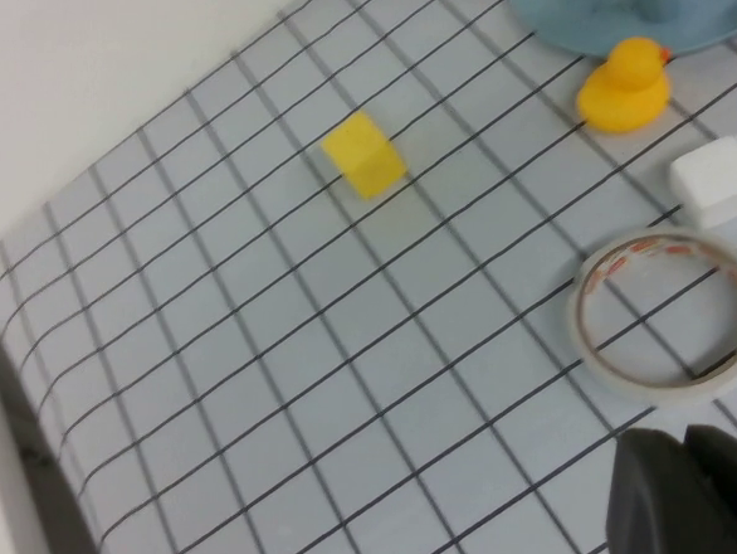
I'm trying to figure out if the spot at pixel (592, 369) or the spot at pixel (265, 35) is closer to the camera. Which?
Answer: The spot at pixel (592, 369)
what is distance of the spot at pixel (526, 272) to the camera
Answer in millimeters.
Answer: 434 mm
What's the range from the camera to the spot at pixel (481, 432) (millimeters)?
Answer: 404 mm
Judging from the image, how far is the spot at pixel (265, 35) from the spot at pixel (481, 432) (millimeters)?
Answer: 372 mm
Hey, which is nearer the camera, the spot at pixel (94, 219) or the spot at pixel (587, 460)?
Answer: The spot at pixel (587, 460)
So how far away from us is the spot at pixel (130, 311) in this picture (millimeters)?
Answer: 539 mm
